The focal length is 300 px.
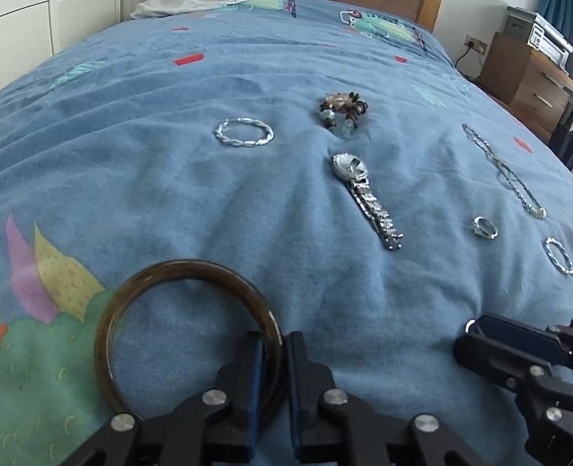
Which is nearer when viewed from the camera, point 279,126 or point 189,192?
point 189,192

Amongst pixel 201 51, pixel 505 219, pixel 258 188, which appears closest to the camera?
pixel 258 188

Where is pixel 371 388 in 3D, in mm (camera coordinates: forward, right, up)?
(99, 33, -59)

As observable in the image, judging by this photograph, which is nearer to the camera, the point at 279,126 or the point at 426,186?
the point at 426,186

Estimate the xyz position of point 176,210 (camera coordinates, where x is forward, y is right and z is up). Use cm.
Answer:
(13.9, -5.4, 1.2)

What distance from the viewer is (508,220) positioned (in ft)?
0.599

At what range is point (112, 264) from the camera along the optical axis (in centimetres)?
11.4

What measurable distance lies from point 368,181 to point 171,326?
0.140 metres

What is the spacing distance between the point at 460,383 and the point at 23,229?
0.767 feet

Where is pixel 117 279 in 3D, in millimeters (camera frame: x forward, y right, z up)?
(110, -71, -18)

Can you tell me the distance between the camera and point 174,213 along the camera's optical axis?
138 millimetres

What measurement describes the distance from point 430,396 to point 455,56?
203.0 centimetres

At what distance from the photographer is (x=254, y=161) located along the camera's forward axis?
17.4 cm

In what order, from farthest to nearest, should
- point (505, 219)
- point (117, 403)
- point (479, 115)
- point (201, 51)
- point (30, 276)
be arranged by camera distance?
point (479, 115), point (201, 51), point (505, 219), point (30, 276), point (117, 403)

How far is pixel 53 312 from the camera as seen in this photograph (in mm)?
94

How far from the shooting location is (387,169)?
193mm

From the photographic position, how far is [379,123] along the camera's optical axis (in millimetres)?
238

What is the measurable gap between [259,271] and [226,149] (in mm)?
92

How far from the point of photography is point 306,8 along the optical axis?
974mm

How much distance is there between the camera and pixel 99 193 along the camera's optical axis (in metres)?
0.140

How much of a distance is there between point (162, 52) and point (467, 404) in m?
0.499

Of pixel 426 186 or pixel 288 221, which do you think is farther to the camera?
pixel 426 186

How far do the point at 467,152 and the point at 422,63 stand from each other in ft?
2.052
